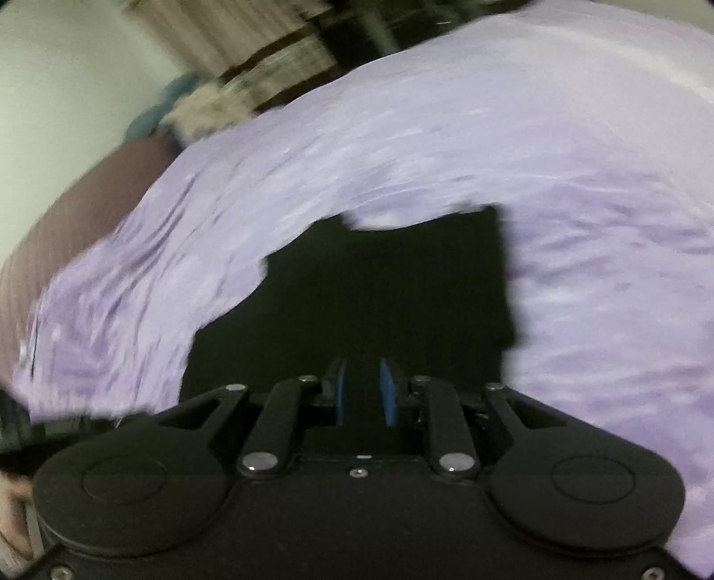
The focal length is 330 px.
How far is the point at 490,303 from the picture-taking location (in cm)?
24.3

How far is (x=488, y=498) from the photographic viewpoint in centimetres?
4.5

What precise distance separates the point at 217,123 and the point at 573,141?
6.228ft

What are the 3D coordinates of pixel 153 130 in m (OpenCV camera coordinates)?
(-1.258, -0.957, 1.572)

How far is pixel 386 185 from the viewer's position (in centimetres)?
43.4

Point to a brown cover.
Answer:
[67,214]

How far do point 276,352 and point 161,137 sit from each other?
5.962 feet

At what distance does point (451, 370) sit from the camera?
0.222m

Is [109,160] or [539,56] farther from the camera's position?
[109,160]

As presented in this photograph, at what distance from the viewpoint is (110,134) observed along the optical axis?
1492 mm

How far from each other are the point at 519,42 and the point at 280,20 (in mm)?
1489

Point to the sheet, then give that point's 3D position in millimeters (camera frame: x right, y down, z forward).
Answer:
(580,267), at (171, -15, 217)

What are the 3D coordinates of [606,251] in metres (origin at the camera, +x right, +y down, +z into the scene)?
(0.195, -0.028, 0.209)

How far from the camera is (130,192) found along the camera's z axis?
4.022 feet

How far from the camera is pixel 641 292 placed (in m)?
0.172

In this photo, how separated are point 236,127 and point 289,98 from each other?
497 mm

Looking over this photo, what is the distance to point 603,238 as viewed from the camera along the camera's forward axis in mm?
216

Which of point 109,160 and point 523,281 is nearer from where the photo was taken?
point 523,281
